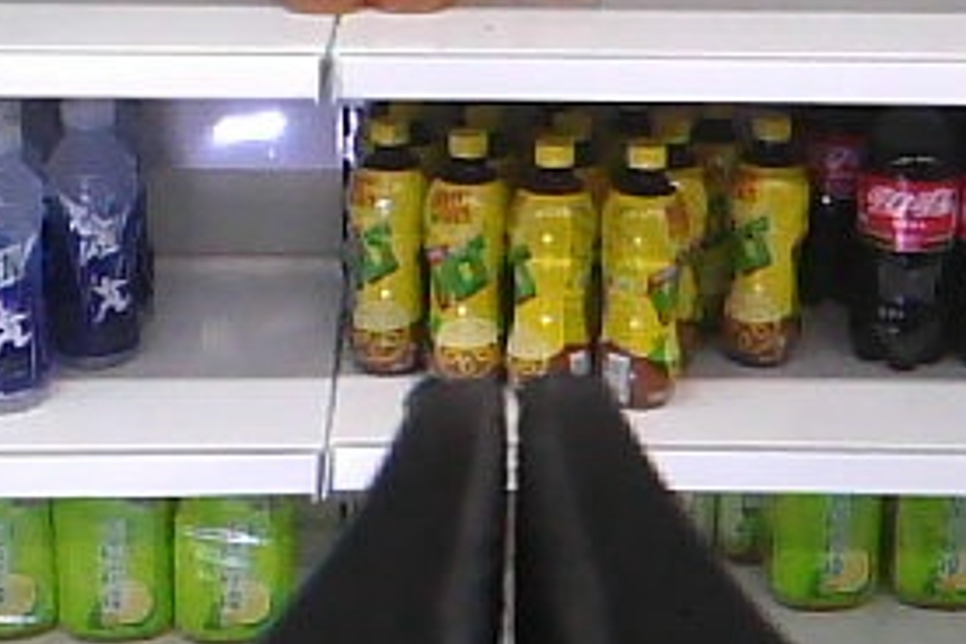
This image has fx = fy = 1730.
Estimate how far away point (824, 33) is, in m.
1.099
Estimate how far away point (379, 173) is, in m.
1.124
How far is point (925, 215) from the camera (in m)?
1.144
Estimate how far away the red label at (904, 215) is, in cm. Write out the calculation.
Actual size ≈ 6.4 cm
Opposite edges: (859, 215), (957, 215)
Size in the image = 957 - 859 = 98 px
Depth = focal length * actual size / size in the image = 1730 * 6.4 / 98 = 113.0 cm
